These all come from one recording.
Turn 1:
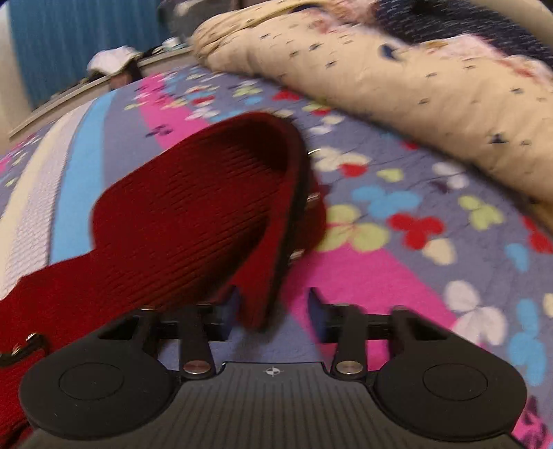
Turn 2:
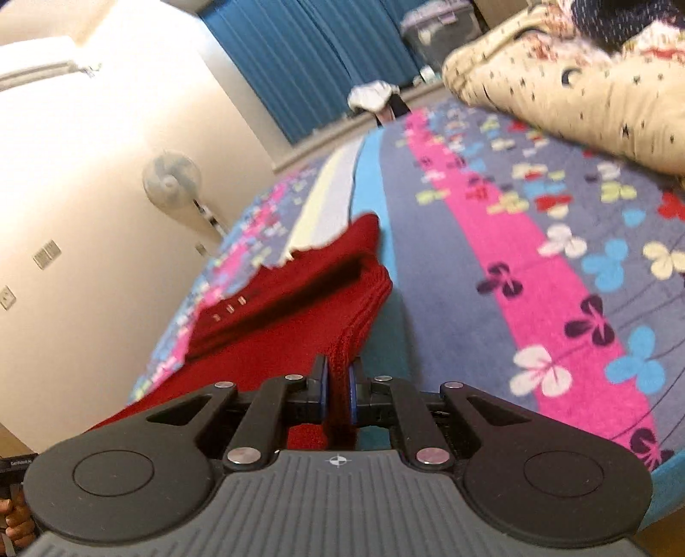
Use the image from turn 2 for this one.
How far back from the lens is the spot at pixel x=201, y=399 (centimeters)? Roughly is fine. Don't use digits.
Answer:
eight centimetres
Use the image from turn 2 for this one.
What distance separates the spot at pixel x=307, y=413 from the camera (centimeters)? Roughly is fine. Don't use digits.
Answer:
nine centimetres
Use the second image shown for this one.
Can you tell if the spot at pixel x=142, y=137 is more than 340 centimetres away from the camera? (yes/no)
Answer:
no
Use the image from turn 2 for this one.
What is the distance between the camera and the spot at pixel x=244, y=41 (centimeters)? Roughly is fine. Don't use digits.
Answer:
two hundred twelve centimetres
